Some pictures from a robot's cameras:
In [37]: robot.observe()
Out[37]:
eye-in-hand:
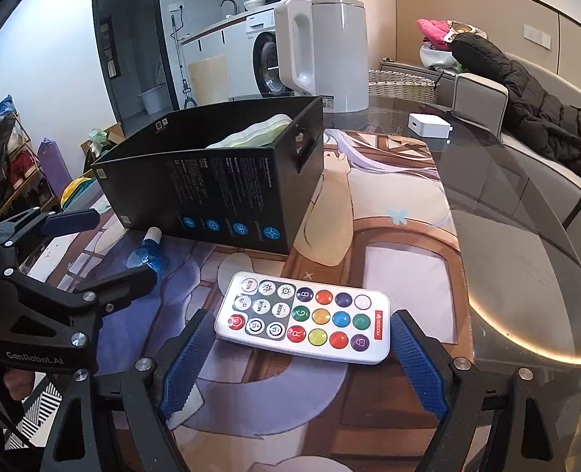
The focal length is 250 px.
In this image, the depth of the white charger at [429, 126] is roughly 0.290 m.
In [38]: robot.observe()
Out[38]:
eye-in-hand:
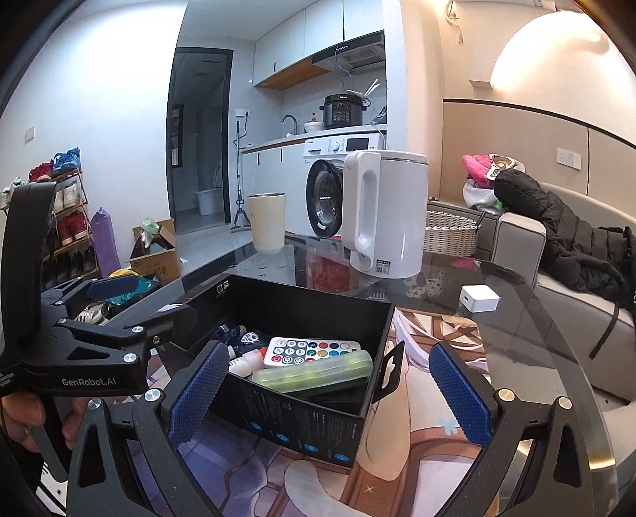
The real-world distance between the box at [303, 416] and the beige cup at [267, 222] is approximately 0.434 m.
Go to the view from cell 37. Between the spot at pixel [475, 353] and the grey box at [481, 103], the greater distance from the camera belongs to the grey box at [481, 103].
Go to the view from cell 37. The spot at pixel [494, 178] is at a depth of 0.222 m.
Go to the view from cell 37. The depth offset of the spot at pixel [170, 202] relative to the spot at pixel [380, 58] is -0.891 m.
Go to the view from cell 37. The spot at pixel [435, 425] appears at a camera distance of 0.074 m.
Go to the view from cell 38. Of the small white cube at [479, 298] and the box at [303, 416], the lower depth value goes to the box.
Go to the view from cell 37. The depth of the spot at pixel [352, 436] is 0.079 m.
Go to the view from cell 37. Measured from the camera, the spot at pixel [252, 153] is 0.114 m away.
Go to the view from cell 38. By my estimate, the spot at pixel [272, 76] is 1.779 m from the camera.
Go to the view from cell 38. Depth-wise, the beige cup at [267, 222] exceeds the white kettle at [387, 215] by 0.102 m.
